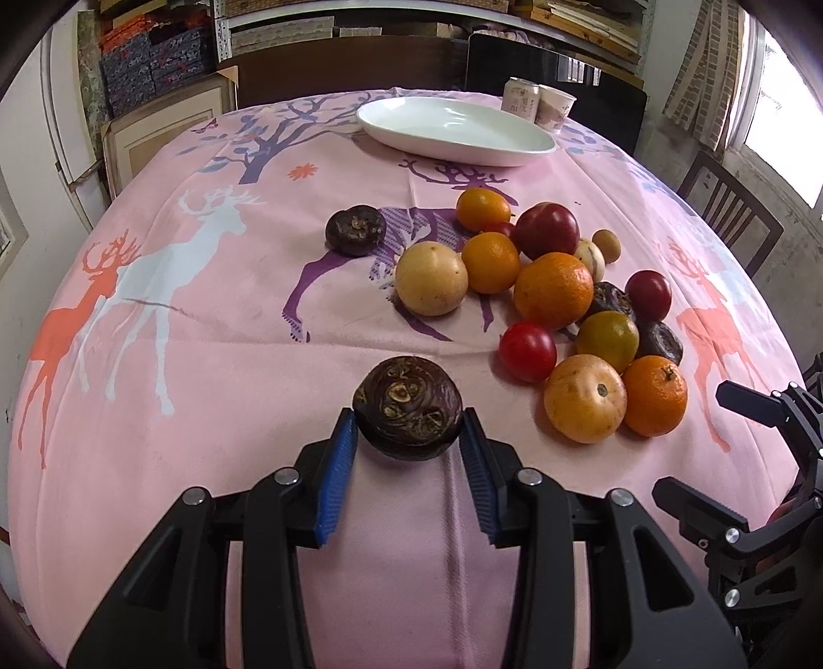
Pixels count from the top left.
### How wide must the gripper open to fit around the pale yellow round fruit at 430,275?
38 mm.

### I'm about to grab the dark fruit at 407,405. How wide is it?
40 mm.

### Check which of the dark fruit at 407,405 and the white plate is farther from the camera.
The white plate.

